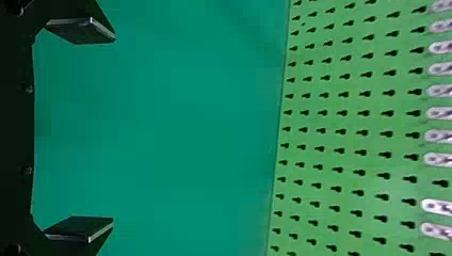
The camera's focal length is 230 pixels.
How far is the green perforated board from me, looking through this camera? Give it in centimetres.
57.8 cm

